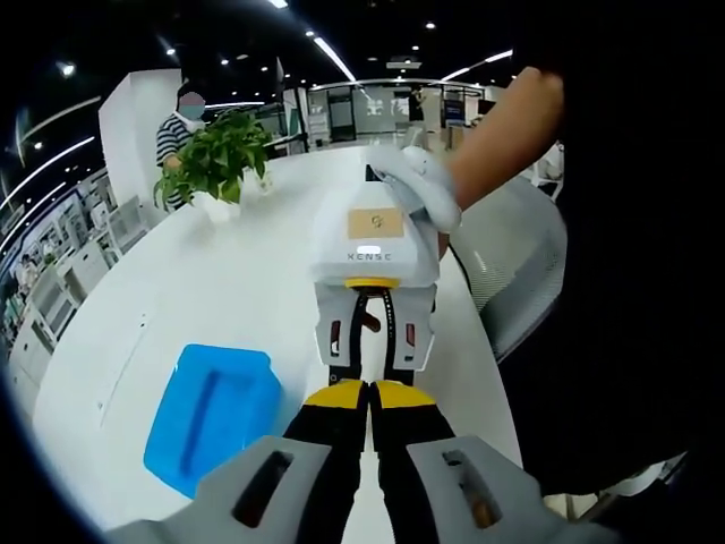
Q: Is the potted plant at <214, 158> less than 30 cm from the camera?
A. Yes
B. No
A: B
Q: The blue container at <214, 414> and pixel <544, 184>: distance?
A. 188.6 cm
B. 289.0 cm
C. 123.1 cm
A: A
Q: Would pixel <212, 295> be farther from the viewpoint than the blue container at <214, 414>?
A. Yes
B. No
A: A
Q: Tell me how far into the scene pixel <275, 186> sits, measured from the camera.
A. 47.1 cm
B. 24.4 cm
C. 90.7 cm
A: C
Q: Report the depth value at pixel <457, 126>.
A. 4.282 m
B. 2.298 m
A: A
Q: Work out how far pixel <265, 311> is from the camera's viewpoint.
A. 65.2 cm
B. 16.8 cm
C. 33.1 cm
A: C
